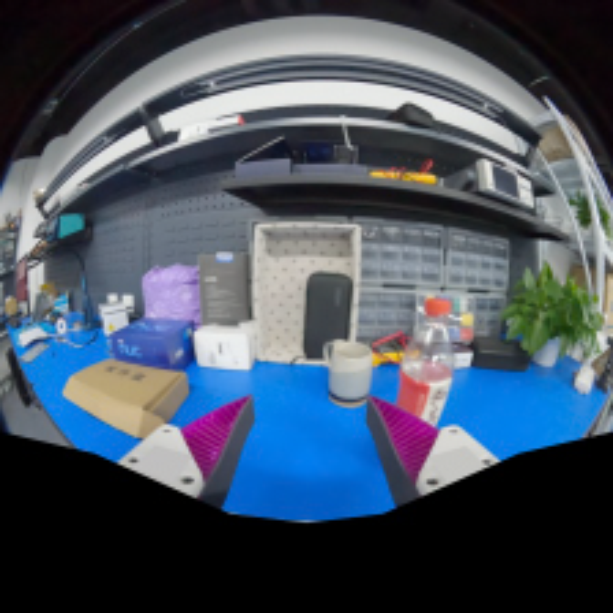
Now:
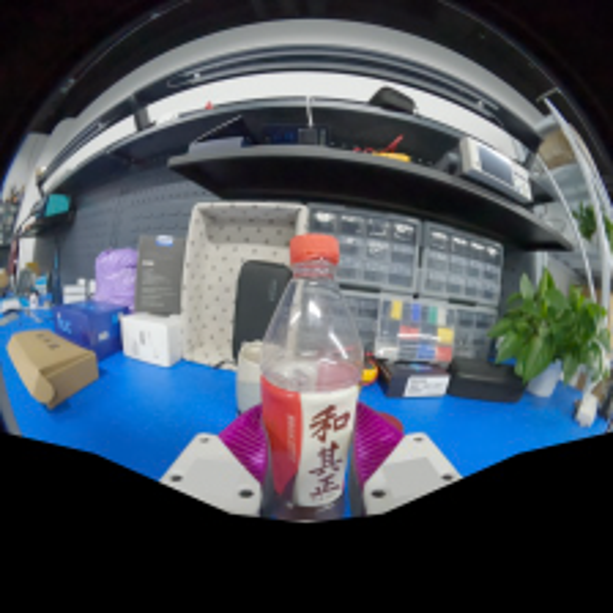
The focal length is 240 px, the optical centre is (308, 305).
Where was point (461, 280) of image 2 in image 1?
[476, 273]
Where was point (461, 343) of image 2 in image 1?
[478, 324]
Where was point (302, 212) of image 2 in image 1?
[356, 230]
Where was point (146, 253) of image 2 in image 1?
[207, 270]
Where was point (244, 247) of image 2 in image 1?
[302, 259]
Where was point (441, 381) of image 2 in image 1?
[467, 356]
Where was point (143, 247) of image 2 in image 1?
[204, 265]
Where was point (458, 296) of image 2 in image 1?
[475, 286]
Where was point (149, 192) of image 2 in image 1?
[180, 205]
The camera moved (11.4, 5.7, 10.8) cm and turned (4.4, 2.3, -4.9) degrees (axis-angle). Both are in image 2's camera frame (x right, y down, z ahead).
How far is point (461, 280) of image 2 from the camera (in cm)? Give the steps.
In image 1: (476, 273)
Lens distortion: too large to triangulate
Depth by eye ≈ 52.0 cm
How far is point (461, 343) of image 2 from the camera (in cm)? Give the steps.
In image 1: (478, 324)
Lens distortion: too large to triangulate
Depth by eye ≈ 54.1 cm
